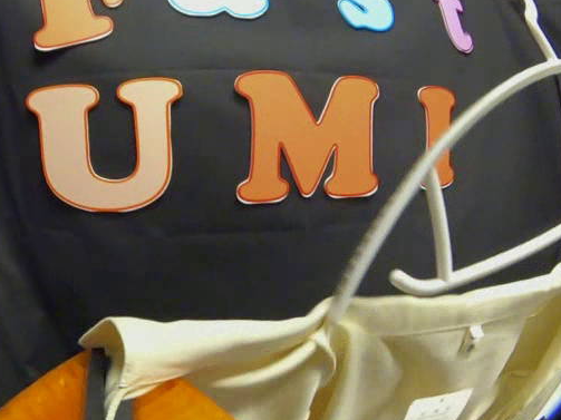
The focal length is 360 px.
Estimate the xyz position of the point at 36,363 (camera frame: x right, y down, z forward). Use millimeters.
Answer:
(-608, 515, 734)

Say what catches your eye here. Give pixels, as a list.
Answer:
- cream garment (399,372)
- white hanger (522,160)

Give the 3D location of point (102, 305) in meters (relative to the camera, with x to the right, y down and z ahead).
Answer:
(-0.392, 0.263, 0.726)

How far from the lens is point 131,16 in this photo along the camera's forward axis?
59.6 centimetres

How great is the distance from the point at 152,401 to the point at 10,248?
2.605 ft

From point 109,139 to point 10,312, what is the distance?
0.562 meters

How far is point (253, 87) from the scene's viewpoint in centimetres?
68.3

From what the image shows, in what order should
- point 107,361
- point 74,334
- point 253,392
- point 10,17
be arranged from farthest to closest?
point 74,334 > point 10,17 > point 253,392 > point 107,361

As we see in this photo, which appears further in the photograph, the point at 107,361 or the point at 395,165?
the point at 395,165

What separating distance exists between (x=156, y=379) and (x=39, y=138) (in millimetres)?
711

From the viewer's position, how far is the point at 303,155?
2.414 feet

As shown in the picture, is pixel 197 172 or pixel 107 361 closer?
pixel 107 361

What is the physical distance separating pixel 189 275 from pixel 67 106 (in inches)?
19.27

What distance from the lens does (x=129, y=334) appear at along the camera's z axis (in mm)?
115

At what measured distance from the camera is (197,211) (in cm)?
71.6

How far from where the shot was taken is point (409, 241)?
0.842 meters

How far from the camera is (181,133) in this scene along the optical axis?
67.1 centimetres

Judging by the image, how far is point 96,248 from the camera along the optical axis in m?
0.689
